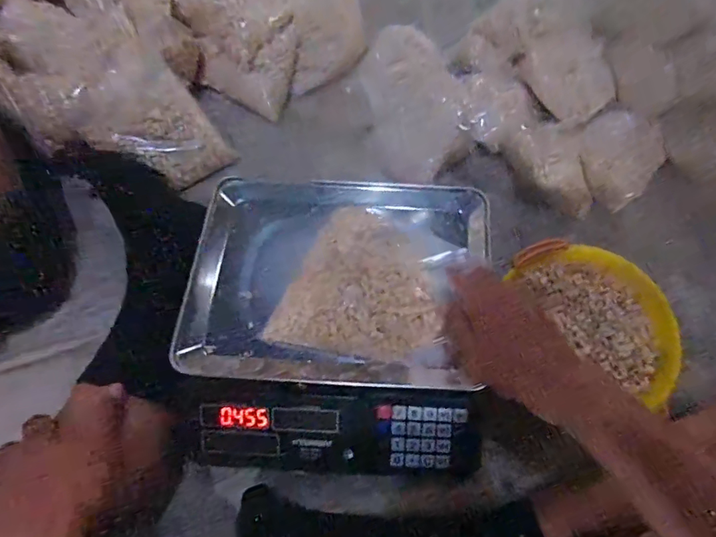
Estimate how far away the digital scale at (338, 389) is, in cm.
51.3
